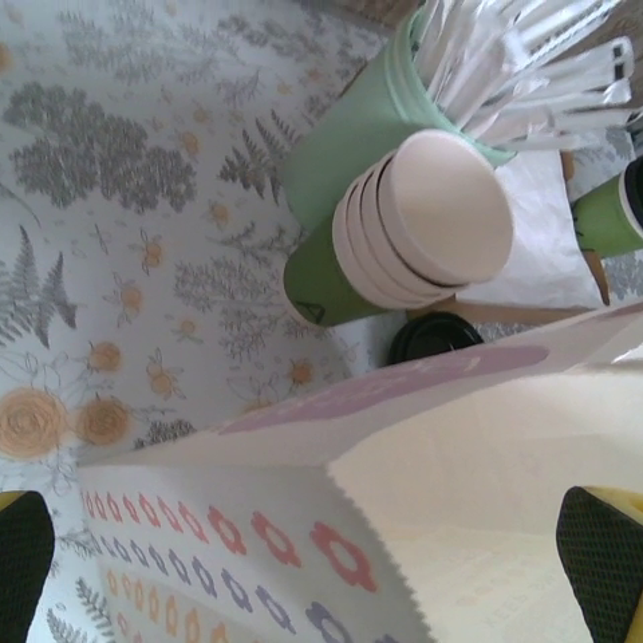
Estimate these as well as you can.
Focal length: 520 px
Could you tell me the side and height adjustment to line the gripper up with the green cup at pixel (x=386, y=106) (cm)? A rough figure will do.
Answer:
5 centimeters to the right and 5 centimeters up should do it.
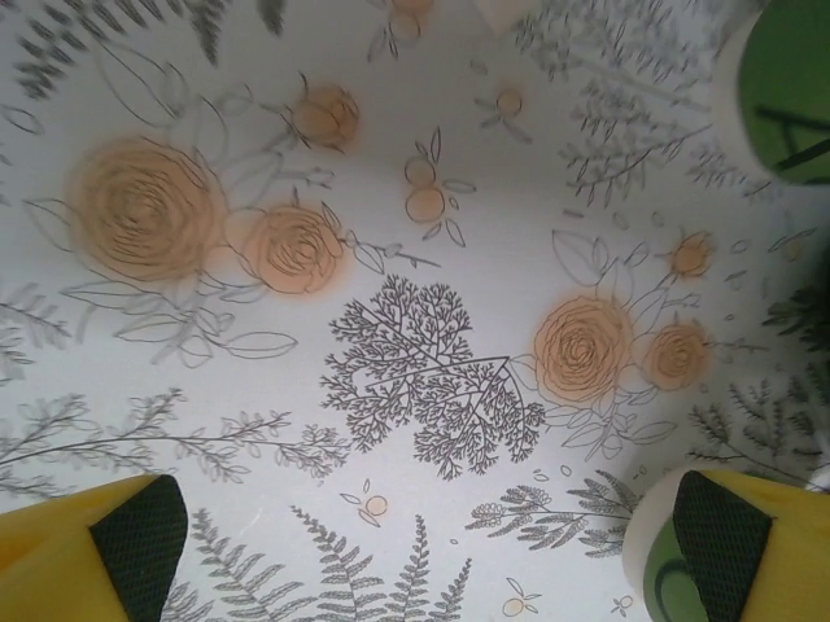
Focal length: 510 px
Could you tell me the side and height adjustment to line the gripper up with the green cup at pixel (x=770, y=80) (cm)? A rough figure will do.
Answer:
11 centimeters to the right and 7 centimeters up should do it.
